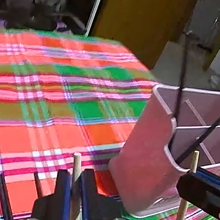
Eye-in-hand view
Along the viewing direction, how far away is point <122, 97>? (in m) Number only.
0.5
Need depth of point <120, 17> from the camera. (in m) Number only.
1.6
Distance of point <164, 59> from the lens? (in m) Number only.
2.7
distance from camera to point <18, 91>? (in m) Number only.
0.4
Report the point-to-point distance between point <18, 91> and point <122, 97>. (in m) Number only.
0.2
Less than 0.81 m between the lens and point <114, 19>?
no
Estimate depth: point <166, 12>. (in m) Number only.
1.9
